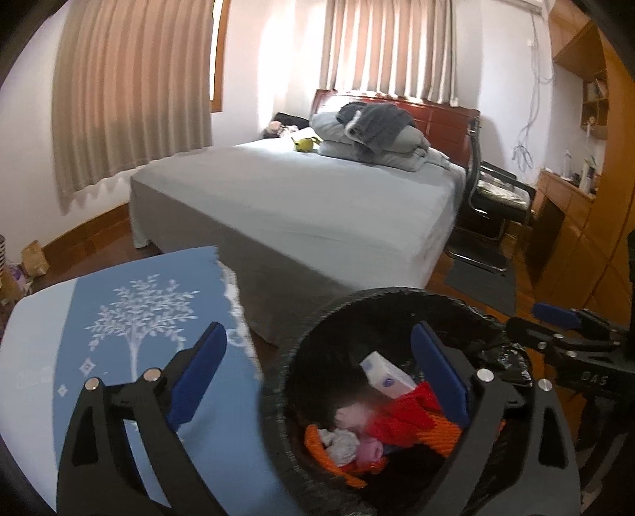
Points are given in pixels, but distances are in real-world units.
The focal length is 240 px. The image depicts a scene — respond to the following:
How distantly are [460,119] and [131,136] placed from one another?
9.099 ft

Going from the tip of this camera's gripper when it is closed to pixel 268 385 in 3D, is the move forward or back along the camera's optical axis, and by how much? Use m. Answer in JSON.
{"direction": "forward", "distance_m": 0.077}

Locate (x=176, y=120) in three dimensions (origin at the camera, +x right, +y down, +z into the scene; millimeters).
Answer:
(-1251, -1221, 1596)

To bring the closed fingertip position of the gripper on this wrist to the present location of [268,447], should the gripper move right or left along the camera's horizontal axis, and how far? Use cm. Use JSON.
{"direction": "left", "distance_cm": 4.3}

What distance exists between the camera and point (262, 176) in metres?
0.998

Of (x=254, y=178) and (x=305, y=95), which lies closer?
(x=254, y=178)

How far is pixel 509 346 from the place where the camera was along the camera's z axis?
24.1 centimetres

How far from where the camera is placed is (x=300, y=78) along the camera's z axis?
2385mm

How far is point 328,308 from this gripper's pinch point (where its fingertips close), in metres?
0.174

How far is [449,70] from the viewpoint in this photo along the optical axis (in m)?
1.478

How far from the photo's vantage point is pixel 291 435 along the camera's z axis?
184 mm

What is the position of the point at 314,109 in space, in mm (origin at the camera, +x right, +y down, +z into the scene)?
(-63, -1742, 2430)

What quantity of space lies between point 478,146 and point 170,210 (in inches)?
64.98

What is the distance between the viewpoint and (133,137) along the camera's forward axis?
132.3 cm

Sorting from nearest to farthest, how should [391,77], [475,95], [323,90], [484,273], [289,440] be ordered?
[289,440], [484,273], [475,95], [391,77], [323,90]

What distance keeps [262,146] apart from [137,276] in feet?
5.376

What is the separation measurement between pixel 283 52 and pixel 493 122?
2.545m

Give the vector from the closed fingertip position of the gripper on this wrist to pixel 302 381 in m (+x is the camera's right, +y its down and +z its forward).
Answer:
(-0.020, 0.100, 0.118)

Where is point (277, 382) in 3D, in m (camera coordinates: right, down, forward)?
(-0.041, 0.116, 0.210)

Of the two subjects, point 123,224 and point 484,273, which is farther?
point 123,224

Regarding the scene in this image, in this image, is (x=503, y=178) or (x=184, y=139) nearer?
(x=503, y=178)

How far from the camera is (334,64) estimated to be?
2030 millimetres

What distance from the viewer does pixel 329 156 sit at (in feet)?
5.060

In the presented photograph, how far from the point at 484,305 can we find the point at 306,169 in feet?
3.816

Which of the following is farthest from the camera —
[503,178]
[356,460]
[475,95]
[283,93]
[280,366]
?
[283,93]

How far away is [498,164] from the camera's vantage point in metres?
1.685

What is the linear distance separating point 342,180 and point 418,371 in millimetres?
832
